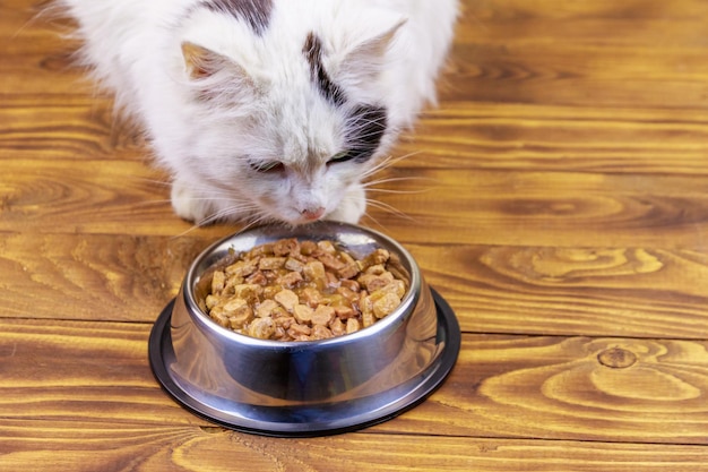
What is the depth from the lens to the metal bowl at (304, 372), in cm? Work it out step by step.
Opposite edges: (149, 335), (461, 335)
Actual size across the view: about 13.8 cm
Apparent size = 461 - 149 = 312 px
Focal length: about 1480 px
Depth = focal length * actual size / apparent size = 1480 * 13.8 / 312 = 65.5 cm
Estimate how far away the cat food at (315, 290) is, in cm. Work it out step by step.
Opposite edges: (197, 290), (408, 290)
Actual size across the view: about 9.8 cm
Apparent size = 408 - 197 = 211 px
Depth = focal length * actual size / apparent size = 1480 * 9.8 / 211 = 68.7 cm
